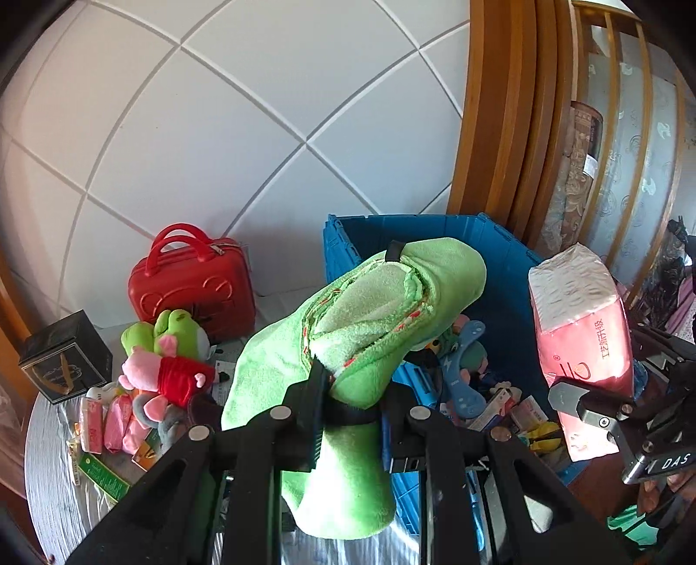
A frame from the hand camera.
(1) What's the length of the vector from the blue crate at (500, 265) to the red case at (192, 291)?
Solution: roughly 71.5 cm
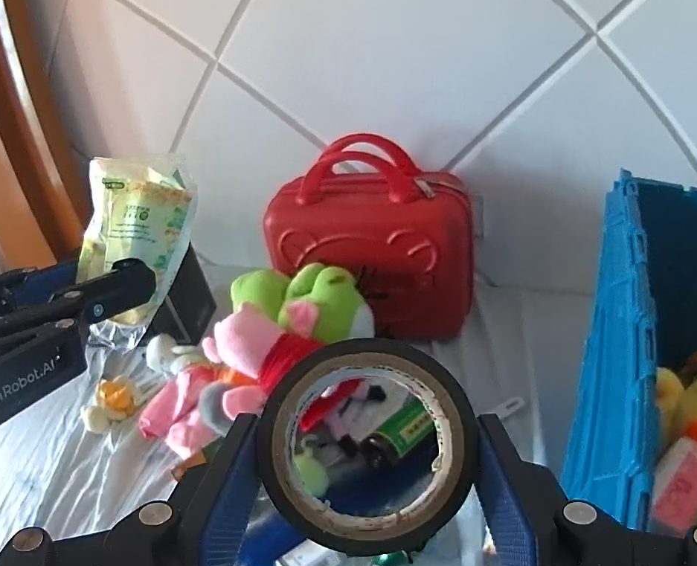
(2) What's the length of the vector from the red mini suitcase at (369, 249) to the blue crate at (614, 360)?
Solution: roughly 37.1 cm
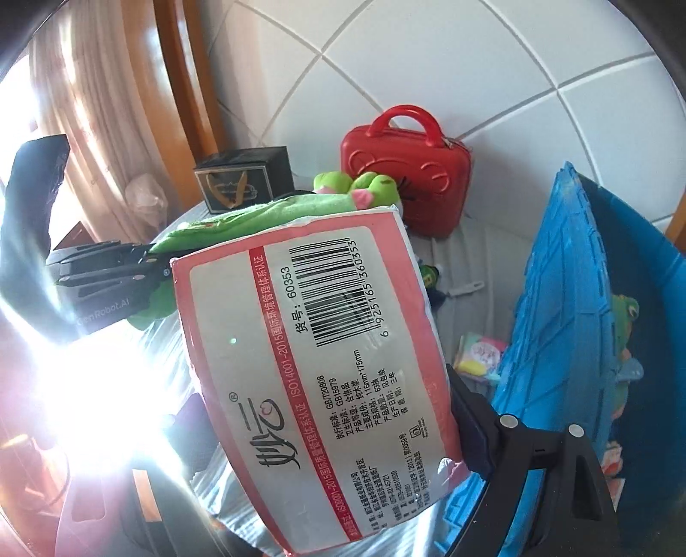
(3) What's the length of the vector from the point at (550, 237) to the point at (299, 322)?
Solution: roughly 40.0 cm
